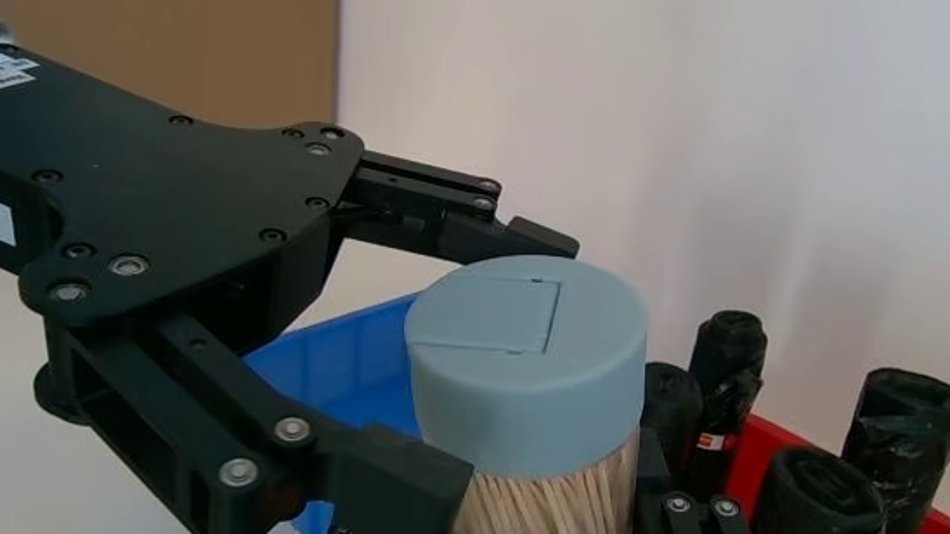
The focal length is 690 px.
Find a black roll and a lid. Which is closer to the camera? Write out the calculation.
Black roll: at (820, 508), depth ~ 25.2 cm
Lid: at (524, 344), depth ~ 12.4 cm
Comparison: 12.4 < 25.2
Closer to the camera: lid
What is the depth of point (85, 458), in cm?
44.1
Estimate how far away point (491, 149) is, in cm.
72.1
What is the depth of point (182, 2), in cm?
71.0
